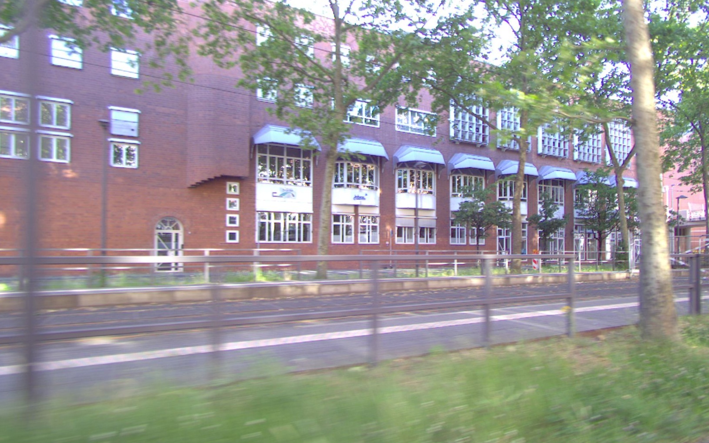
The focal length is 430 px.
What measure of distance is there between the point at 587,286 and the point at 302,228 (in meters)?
21.1

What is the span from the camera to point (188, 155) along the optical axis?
26891 mm

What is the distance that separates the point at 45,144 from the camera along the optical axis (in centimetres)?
2923

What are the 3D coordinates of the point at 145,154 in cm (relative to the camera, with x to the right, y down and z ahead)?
(-1232, -381, 2604)

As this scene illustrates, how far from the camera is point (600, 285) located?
15.1 metres

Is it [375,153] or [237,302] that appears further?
[375,153]

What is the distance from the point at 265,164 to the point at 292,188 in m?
2.41

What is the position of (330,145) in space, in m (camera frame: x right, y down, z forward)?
(-0.87, -2.68, 15.93)

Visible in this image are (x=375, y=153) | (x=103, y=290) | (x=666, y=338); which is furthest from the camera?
(x=375, y=153)

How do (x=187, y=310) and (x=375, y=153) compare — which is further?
(x=375, y=153)

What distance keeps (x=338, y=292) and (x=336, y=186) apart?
1922 centimetres

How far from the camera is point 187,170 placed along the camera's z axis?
26835mm

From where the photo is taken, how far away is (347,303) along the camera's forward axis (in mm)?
10277

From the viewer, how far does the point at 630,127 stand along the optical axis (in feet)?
19.0

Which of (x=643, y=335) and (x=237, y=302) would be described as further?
(x=237, y=302)

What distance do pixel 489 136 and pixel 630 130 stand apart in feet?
6.43

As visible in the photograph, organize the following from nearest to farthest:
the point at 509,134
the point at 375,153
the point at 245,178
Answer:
1. the point at 509,134
2. the point at 245,178
3. the point at 375,153

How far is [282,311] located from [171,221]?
84.6ft

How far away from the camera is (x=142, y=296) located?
10.7 metres

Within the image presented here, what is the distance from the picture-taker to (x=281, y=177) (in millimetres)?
29804

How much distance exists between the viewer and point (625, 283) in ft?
53.4

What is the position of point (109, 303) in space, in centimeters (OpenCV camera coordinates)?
(-569, 184, 1019)

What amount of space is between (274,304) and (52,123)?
21.3 meters
